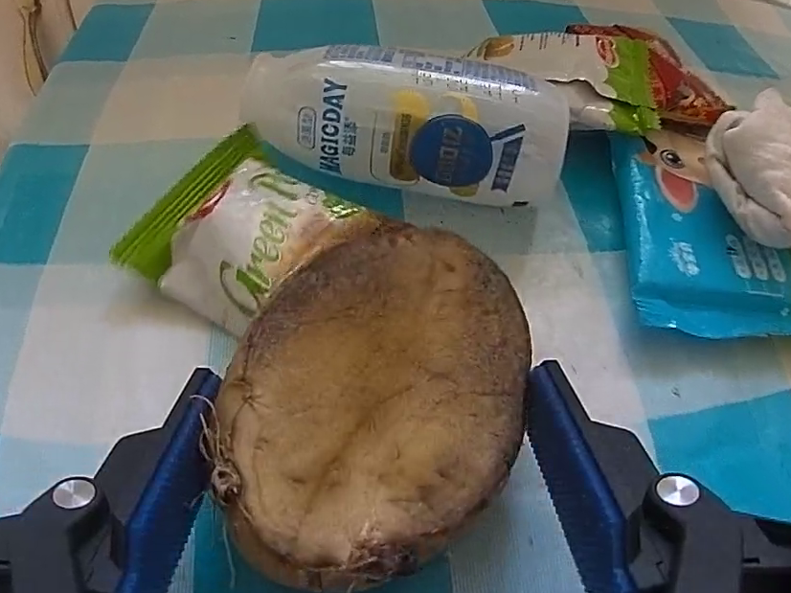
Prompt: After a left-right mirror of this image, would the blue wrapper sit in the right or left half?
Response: Left.

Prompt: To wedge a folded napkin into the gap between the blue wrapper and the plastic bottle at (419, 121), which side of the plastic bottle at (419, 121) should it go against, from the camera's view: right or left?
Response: Right.

